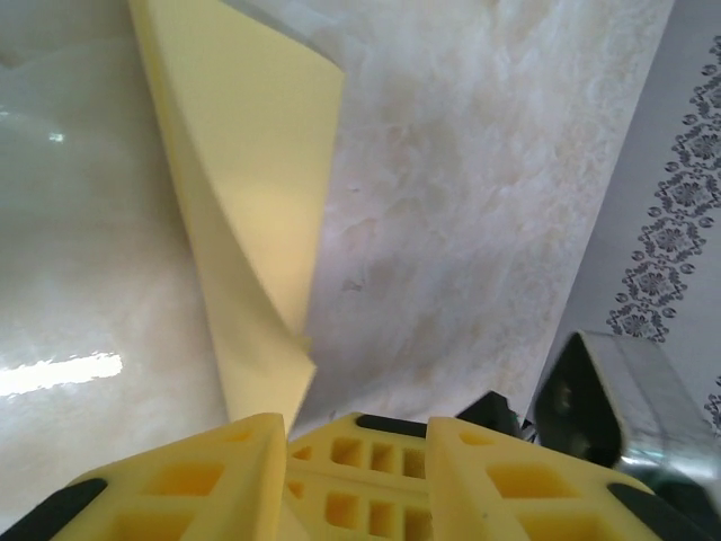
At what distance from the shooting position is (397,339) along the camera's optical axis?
247 mm

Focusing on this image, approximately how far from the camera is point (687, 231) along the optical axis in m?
0.550

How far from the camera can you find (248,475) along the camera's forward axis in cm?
6.6

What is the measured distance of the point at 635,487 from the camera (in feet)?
0.206

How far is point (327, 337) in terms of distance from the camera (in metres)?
0.198

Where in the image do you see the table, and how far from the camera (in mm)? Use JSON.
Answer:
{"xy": [473, 169], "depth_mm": 251}

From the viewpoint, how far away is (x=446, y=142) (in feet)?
0.724

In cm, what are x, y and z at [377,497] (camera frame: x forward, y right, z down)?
(12.2, 0.7, 6.2)

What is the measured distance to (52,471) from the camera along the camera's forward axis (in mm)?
123

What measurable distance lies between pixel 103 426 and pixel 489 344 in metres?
0.305

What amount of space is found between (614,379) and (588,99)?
0.339 m

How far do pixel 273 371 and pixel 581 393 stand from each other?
11.1 cm

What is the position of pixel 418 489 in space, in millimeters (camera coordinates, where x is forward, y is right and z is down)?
(125, 18, 61)

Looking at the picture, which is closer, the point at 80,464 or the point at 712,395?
the point at 80,464

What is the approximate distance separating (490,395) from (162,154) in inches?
5.27

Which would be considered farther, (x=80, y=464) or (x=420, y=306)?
(x=420, y=306)

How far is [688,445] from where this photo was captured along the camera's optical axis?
8.9cm

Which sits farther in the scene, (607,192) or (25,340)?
(607,192)
